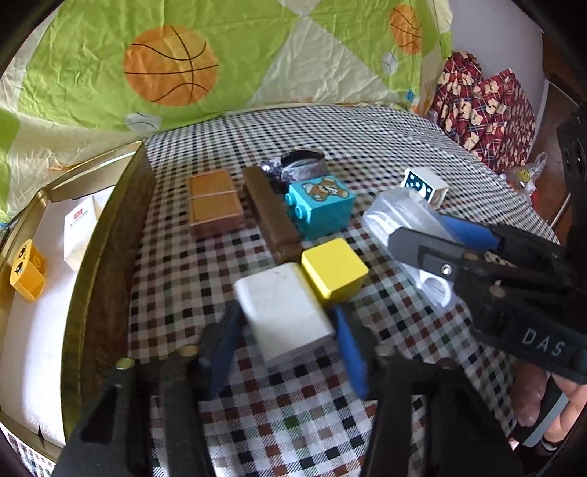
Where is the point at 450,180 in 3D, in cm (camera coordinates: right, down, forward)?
(23.5, -10.1, 24.8)

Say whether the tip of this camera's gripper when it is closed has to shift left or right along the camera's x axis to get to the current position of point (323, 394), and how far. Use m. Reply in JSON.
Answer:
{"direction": "right", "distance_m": 0.019}

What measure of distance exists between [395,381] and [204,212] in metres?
0.156

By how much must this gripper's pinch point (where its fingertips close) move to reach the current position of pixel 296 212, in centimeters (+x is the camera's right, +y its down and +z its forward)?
(0.7, -6.1, 2.4)

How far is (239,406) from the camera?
0.299 ft

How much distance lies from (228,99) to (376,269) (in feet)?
1.215

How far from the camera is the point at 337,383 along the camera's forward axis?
0.329 ft

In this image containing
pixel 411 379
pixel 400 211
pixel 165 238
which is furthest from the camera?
pixel 165 238

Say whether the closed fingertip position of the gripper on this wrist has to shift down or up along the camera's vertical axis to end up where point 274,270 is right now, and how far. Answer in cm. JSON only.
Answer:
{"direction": "up", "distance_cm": 2.4}

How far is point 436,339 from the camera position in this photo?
0.113 m

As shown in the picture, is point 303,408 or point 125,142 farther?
point 125,142

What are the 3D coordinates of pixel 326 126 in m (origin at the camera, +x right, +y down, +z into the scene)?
(0.066, -0.207, 0.330)

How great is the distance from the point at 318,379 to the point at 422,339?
0.071 metres

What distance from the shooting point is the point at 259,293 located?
0.111 meters

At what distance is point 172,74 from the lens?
238 millimetres

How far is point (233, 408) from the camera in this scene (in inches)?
3.54

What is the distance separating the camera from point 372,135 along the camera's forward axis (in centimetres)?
32.2

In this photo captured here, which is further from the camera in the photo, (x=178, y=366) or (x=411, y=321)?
(x=411, y=321)

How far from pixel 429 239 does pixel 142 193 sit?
227 millimetres

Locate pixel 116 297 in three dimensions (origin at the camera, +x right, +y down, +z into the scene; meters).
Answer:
(-0.107, 0.029, 0.109)

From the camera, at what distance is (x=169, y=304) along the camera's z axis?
126 mm

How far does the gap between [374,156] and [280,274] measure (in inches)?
9.18

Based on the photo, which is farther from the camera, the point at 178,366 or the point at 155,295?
the point at 155,295

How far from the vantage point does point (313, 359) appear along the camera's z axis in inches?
4.31

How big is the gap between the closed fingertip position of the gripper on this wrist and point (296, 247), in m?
0.038

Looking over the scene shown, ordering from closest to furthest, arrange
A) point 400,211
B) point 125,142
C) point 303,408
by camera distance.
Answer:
1. point 303,408
2. point 400,211
3. point 125,142

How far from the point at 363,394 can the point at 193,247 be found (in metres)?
0.144
